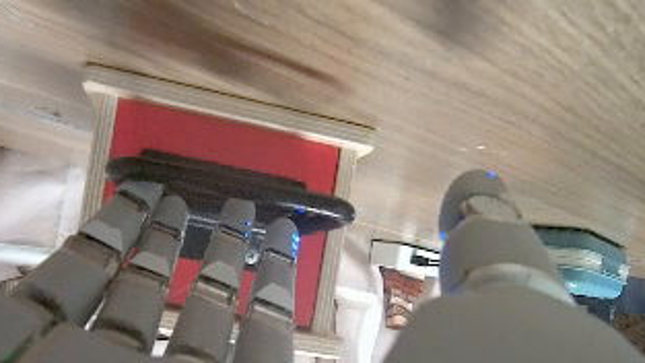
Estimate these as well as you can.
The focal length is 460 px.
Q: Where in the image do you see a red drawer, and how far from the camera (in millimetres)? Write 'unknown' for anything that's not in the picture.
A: [223, 137], 224 mm
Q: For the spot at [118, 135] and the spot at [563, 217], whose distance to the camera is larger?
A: The spot at [563, 217].
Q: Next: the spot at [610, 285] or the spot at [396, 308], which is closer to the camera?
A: The spot at [610, 285].
